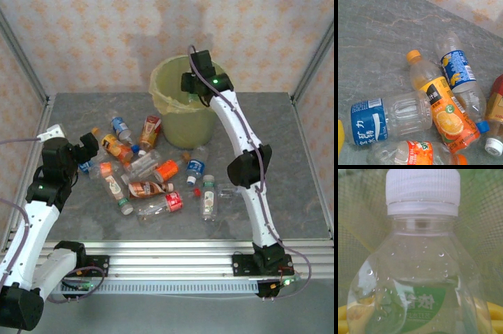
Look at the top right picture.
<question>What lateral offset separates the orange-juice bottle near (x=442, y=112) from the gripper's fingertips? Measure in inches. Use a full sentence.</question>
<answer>Lining my fingers up with the orange-juice bottle near (x=442, y=112) takes a sideways move of 0.8 in right.</answer>
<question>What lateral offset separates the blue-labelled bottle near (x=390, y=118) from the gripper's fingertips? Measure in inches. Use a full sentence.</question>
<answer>Lining my fingers up with the blue-labelled bottle near (x=390, y=118) takes a sideways move of 2.4 in left.</answer>
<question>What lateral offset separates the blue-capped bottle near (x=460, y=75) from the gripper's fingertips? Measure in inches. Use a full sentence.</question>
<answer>Lining my fingers up with the blue-capped bottle near (x=460, y=75) takes a sideways move of 2.4 in right.</answer>
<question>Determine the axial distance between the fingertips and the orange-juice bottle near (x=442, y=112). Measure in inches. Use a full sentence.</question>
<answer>The orange-juice bottle near (x=442, y=112) lies ahead of the gripper tips, along the gripper axis, by 6.7 in.</answer>
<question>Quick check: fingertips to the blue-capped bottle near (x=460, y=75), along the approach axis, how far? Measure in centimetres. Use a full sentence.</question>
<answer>Along where the gripper points, the separation between its tips and the blue-capped bottle near (x=460, y=75) is 24.8 cm.</answer>
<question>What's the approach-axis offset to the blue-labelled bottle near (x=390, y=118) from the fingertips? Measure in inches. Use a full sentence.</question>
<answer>Along the gripper's pointing direction, the blue-labelled bottle near (x=390, y=118) lies ahead of the fingertips by 5.1 in.</answer>
